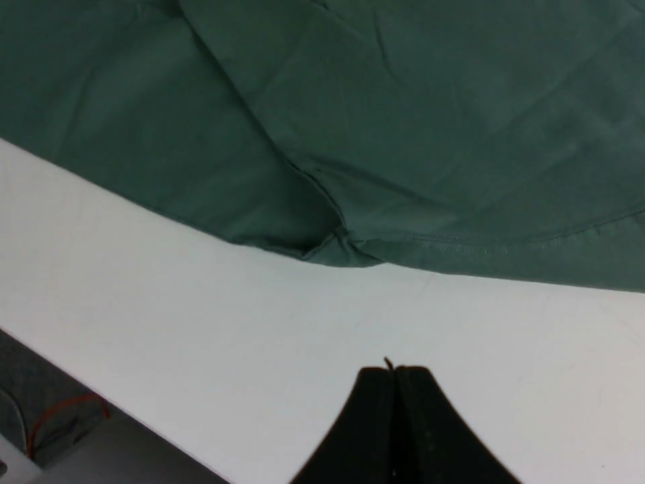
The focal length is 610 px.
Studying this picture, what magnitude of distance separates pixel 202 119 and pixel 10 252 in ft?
0.517

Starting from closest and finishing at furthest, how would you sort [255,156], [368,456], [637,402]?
[368,456] < [637,402] < [255,156]

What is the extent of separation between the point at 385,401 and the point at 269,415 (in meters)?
0.266

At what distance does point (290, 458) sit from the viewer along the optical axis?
0.343 meters

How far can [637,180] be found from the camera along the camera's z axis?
309 millimetres

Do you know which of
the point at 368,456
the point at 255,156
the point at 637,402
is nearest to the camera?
the point at 368,456

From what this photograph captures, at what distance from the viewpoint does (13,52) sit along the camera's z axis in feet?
1.467

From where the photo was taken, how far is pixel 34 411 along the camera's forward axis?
4.601 feet

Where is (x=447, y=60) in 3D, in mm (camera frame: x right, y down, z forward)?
(73, -105, 351)

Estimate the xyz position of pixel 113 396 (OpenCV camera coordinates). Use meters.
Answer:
(-0.126, 0.094, 0.383)

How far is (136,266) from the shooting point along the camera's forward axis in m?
0.392

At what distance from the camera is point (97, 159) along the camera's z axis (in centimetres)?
40.9

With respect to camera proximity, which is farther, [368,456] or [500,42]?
[500,42]

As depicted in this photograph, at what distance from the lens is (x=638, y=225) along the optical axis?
0.305 m

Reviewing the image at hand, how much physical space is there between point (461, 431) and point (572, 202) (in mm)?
260

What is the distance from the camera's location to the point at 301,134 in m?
0.367

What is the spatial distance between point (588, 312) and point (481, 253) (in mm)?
63

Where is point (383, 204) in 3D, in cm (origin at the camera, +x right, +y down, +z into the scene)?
(3.4, -2.1, 33.8)

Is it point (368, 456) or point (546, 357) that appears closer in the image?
point (368, 456)

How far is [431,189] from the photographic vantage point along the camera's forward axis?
338mm

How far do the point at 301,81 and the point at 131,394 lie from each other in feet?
0.708

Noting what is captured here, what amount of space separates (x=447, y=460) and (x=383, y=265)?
0.872 feet
